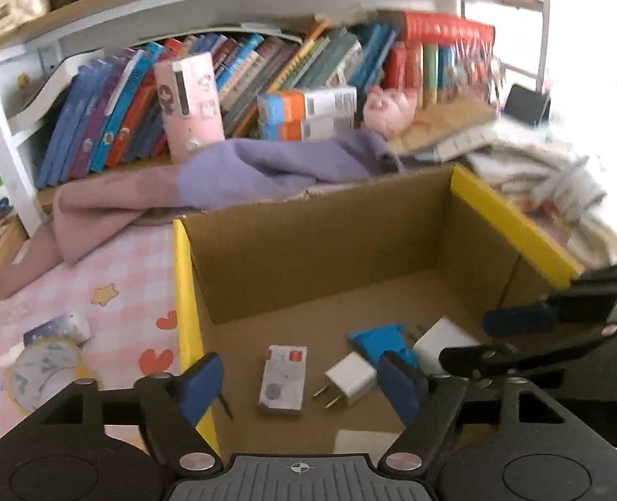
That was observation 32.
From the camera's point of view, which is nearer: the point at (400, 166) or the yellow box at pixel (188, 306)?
The yellow box at pixel (188, 306)

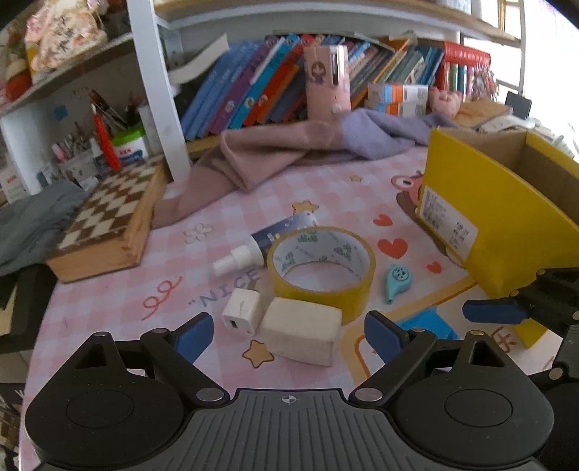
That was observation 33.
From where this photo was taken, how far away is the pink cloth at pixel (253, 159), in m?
0.403 m

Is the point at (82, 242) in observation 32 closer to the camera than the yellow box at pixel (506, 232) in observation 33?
No

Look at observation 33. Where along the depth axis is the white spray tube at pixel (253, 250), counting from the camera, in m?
0.261 m

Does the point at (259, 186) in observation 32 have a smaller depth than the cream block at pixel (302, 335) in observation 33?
No

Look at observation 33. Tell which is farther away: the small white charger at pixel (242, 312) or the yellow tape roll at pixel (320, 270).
The yellow tape roll

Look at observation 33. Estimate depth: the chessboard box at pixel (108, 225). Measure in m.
0.291 m

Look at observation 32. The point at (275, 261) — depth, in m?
0.291 m

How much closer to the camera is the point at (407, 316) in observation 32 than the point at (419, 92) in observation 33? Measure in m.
0.175 m

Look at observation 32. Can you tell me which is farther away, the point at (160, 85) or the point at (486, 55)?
The point at (486, 55)

